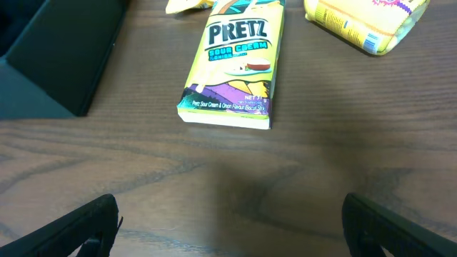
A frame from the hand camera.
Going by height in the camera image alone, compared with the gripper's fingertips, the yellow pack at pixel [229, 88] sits higher.
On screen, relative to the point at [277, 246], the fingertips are higher.
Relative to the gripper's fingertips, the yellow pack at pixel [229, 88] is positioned 2mm right, 21mm up and 114mm forward.
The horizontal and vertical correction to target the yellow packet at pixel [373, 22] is 124mm right and 71mm up.
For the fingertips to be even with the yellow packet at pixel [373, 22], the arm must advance 143mm.
